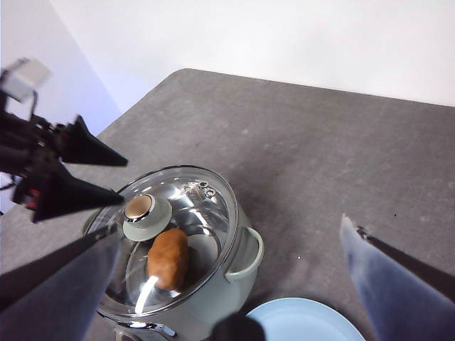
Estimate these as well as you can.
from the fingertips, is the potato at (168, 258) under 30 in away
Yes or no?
yes

